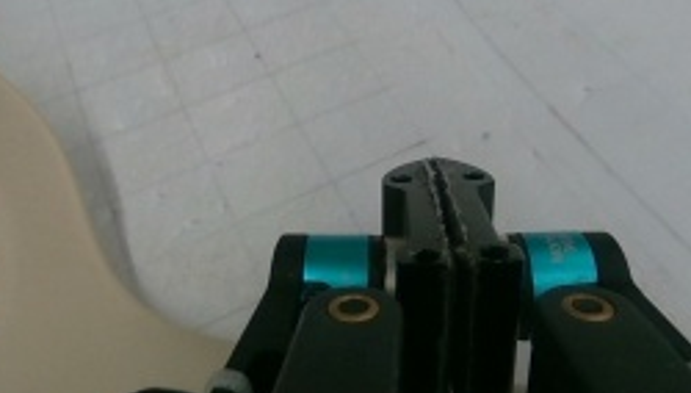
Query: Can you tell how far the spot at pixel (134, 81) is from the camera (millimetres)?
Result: 160
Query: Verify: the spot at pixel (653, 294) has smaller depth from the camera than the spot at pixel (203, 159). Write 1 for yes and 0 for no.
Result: 1
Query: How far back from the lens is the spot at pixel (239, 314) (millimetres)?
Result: 121
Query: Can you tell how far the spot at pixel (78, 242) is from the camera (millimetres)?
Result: 116
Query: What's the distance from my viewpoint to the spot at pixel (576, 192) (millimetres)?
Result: 130
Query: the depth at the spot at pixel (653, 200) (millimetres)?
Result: 128
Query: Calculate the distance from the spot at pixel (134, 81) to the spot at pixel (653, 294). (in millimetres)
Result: 134
